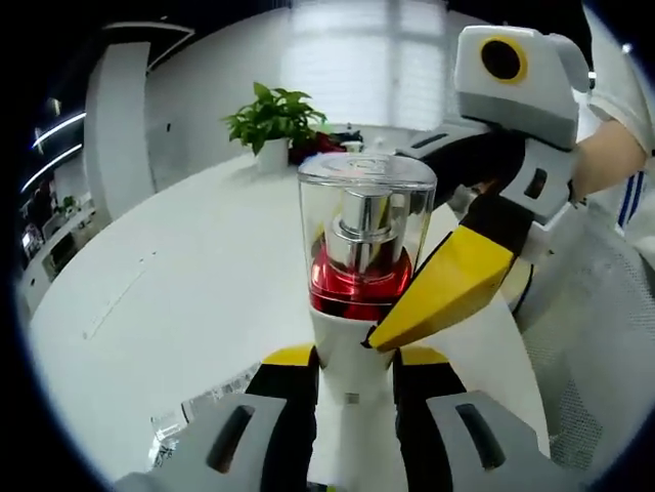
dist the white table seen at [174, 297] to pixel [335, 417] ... 0.249 meters
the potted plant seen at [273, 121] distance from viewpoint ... 0.602 meters
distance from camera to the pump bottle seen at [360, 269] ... 0.067 meters
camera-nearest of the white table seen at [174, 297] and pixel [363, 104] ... the white table seen at [174, 297]
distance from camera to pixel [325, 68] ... 1.488 meters
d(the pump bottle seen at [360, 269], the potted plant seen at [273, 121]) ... 0.740 meters
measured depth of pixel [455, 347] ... 0.182 meters
